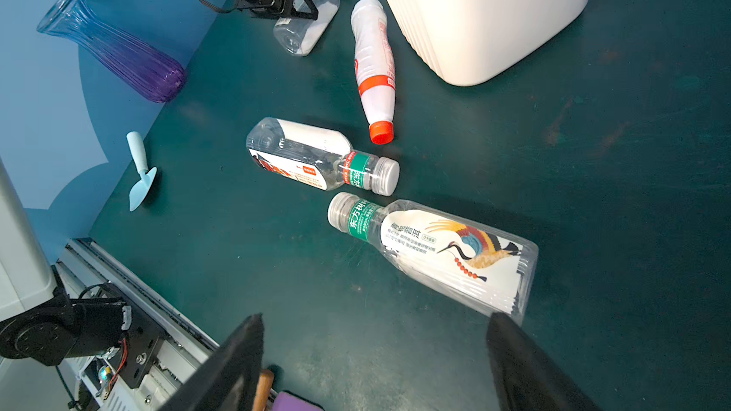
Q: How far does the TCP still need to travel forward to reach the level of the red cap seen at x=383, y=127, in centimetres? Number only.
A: 27.9
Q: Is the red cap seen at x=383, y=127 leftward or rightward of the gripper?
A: right
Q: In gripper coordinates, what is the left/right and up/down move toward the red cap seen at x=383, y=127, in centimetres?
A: 2.2 to the right, 3.2 down
